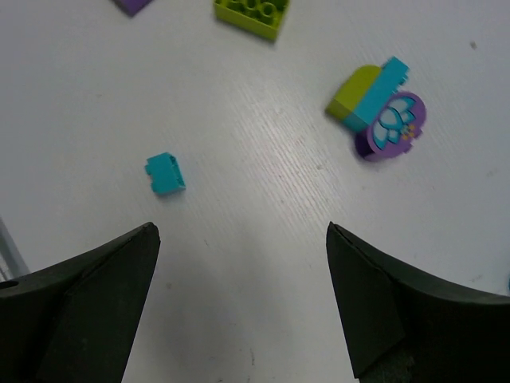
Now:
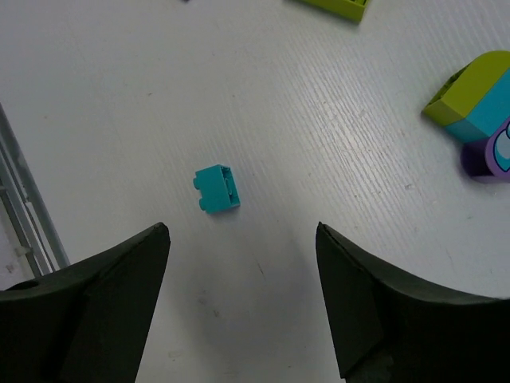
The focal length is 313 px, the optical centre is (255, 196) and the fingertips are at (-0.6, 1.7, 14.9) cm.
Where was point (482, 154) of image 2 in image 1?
[365, 138]
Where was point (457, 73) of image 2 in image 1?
[345, 80]
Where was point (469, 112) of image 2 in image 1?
[355, 108]
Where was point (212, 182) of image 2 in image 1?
[161, 168]
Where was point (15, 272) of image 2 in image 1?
out of view
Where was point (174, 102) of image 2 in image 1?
[124, 102]
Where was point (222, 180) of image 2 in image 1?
[170, 166]
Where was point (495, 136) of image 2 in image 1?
[372, 124]
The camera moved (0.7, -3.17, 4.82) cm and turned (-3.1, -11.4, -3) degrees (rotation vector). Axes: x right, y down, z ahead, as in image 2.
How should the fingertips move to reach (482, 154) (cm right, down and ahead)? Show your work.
Match in image 1: (365, 138)
Lens distortion: small
Corrected for the turn = (365, 138) rotated by (3.1, 11.4, 3) degrees = (447, 122)
Parallax in x = 447 - 482 = -35 px
Pixels from centre = 447 - 255 = 192 px
Depth = (focal length * move right - pixels from centre * move ahead) / parallax = (313 * 0.7 - 192 * 4.82) / (-35) = (219.1 - 925.44) / (-35) = -706.34 / (-35) = 20.2 cm
Right of the camera ≈ 14.9 cm
Down from the camera ≈ -2.7 cm
Offset = (right, down, depth) - fingertips = (14.9, -2.7, 20.2) - (-0.6, 1.7, 14.9) = (15.5, -4.4, 5.3) cm
Is that point where the fingertips would close? no
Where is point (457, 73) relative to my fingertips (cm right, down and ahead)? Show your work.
Match in image 1: (345, 80)
Lens distortion: small
Corrected for the turn = (345, 80) rotated by (3.1, 11.4, 3) degrees = (428, 56)
Parallax in x = 428 - 457 = -29 px
Pixels from centre = 428 - 255 = 173 px
Depth = (focal length * move right - pixels from centre * move ahead) / parallax = (313 * 0.7 - 173 * 4.82) / (-29) = (219.1 - 833.86) / (-29) = -614.76 / (-29) = 21.2 cm
Right of the camera ≈ 13.9 cm
Down from the camera ≈ -8.5 cm
Offset = (right, down, depth) - fingertips = (13.9, -8.5, 21.2) - (-0.6, 1.7, 14.9) = (14.5, -10.2, 6.3) cm
Is that point where the fingertips would close? no
